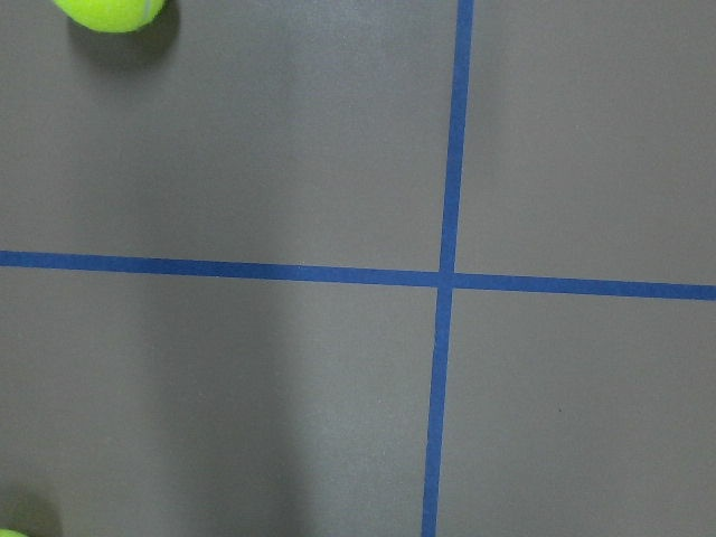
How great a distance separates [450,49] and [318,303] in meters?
0.18

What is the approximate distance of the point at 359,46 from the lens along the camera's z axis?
1.072 feet

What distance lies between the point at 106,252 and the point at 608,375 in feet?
1.12

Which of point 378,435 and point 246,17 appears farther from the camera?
point 378,435

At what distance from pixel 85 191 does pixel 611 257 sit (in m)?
0.34

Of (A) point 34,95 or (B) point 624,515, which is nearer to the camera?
(A) point 34,95

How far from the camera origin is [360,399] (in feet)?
1.14

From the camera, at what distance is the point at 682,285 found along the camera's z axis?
0.35 m

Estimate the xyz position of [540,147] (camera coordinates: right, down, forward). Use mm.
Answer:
(119, -78, 335)

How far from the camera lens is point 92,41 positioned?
1.056ft

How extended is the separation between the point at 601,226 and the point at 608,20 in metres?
0.13

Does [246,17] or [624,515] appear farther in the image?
[624,515]

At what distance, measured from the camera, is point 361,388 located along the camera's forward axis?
0.35 metres

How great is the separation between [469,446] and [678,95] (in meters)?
0.27

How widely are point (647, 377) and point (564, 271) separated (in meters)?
0.09

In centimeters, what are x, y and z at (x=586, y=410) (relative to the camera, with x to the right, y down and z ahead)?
(15.6, 9.8, 35.2)

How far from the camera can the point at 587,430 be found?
1.159 feet

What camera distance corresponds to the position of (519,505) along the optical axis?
0.36m

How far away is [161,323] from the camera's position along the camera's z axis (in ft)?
1.11

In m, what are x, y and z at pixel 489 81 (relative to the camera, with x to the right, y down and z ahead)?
(0.084, -0.119, 0.331)

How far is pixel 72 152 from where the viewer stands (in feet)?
1.07
